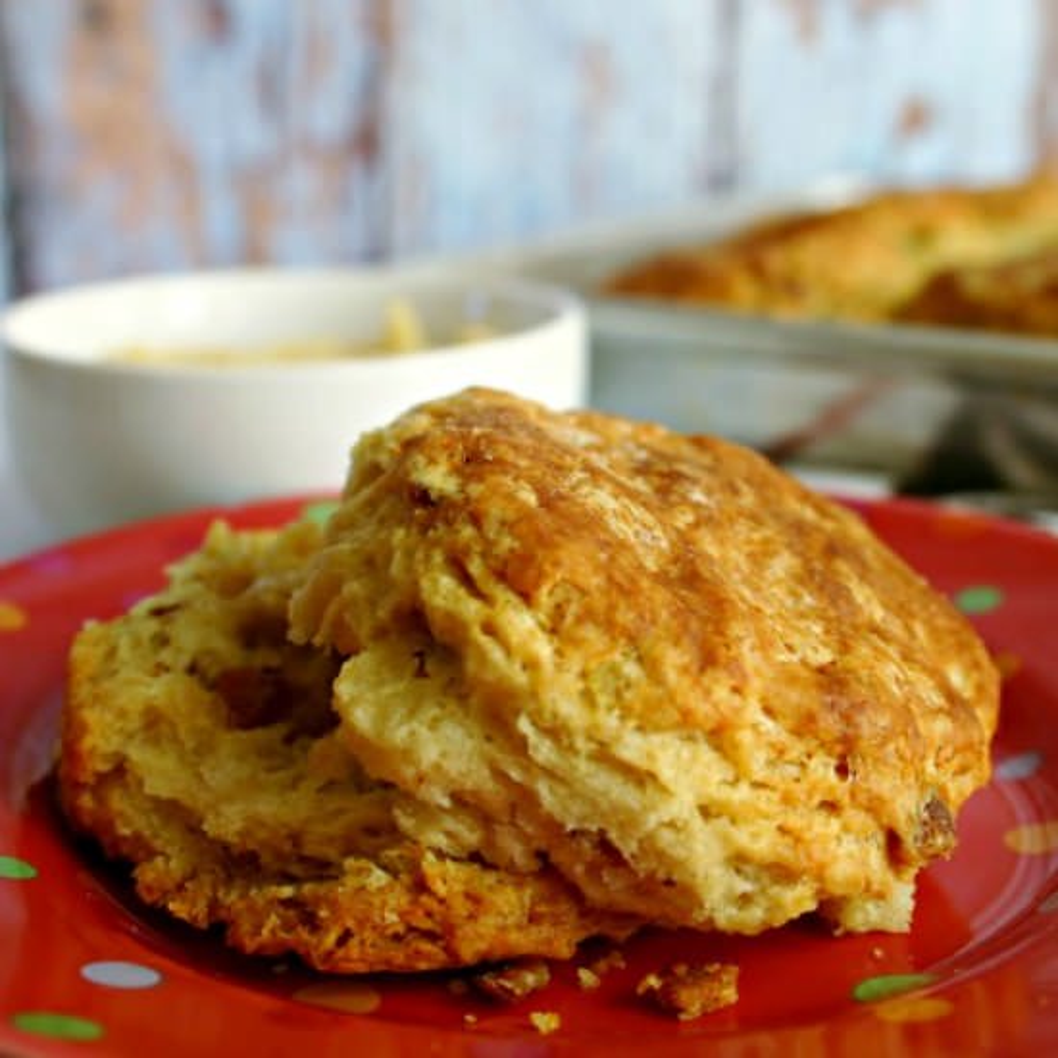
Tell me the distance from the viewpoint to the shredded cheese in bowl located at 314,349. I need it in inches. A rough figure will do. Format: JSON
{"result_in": 19}
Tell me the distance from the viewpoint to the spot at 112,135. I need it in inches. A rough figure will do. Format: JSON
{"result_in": 26}
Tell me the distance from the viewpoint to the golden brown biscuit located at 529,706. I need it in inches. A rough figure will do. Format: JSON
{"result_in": 11}
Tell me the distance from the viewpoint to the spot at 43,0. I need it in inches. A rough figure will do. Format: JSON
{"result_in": 25}
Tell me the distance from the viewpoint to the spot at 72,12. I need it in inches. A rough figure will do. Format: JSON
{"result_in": 25}
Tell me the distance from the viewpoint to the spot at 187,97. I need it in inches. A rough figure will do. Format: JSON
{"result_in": 27}
